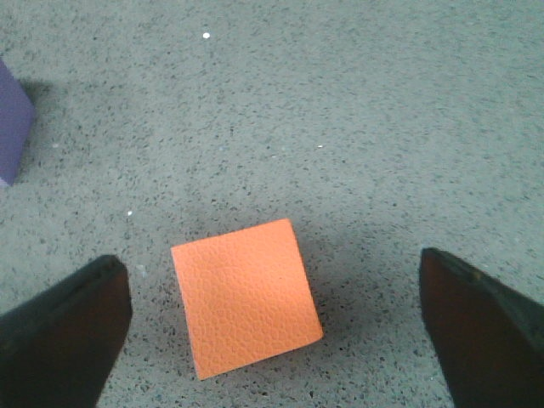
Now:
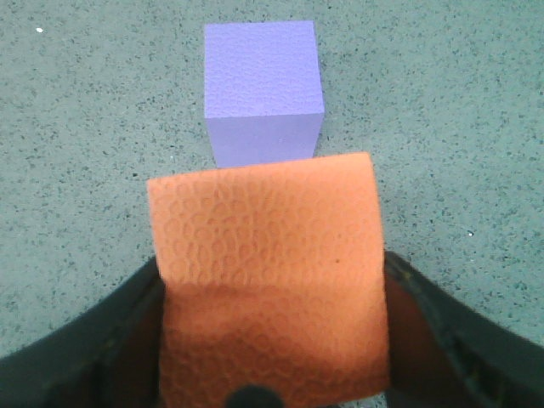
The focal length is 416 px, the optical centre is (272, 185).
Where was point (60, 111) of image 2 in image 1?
out of view
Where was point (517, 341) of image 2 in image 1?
on the gripper
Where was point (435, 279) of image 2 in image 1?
hidden
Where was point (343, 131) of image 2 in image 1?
[58, 159]
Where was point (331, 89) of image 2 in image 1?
[62, 117]
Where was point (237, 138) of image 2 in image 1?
out of view
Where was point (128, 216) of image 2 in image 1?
out of view
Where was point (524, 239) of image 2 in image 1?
hidden
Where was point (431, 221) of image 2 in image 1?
hidden
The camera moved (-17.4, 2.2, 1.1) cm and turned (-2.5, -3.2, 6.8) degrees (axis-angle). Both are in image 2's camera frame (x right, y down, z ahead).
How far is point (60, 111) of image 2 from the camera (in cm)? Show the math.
Match in image 1: out of view, so can't triangulate
Estimated depth ~ 27.6 cm
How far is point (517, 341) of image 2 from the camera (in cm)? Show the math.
Match in image 1: it moves with the camera, so can't triangulate
Estimated depth ~ 7.3 cm
